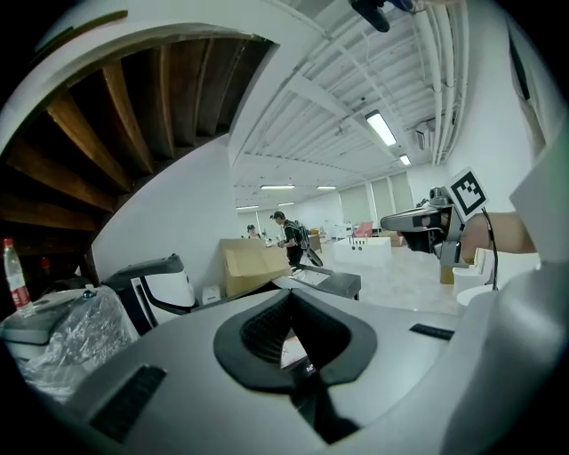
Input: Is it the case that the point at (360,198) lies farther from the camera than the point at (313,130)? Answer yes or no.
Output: Yes.
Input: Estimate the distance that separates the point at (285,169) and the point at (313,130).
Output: 1.5 m.
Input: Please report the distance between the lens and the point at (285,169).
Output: 3.3 m.
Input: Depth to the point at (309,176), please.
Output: 4.1 m.
